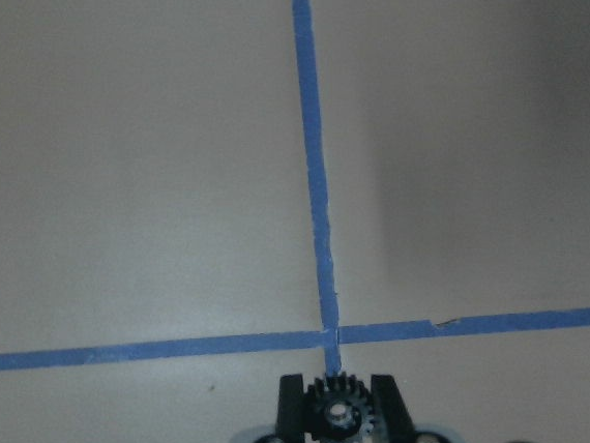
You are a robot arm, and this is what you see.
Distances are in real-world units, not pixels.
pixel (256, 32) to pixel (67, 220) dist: 15.0 cm
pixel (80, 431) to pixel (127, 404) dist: 3.4 cm
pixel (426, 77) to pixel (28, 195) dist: 23.2 cm
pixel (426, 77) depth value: 25.8 cm
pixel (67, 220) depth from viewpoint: 27.6 cm
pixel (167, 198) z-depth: 27.1 cm
